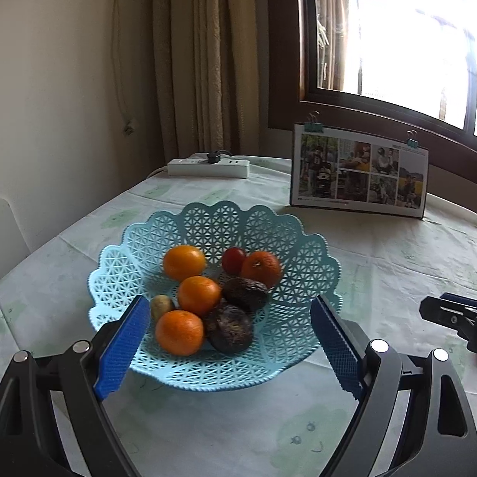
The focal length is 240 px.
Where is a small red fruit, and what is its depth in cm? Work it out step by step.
Location: (234, 257)
Endpoints: (227, 273), (238, 247)
Apparent size = sqrt((238 - 227)^2 + (273 - 247)^2) = 28 px
True size ≈ 3.0 cm
Distance from the camera = focal length * true size / apparent size = 240 * 3.0 / 28 = 25.7 cm
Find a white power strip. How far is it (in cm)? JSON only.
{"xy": [189, 167], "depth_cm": 51.2}
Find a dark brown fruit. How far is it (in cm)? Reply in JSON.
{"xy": [229, 333], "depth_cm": 17.1}
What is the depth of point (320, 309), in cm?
9.9
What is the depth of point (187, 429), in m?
0.126
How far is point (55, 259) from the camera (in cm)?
27.9
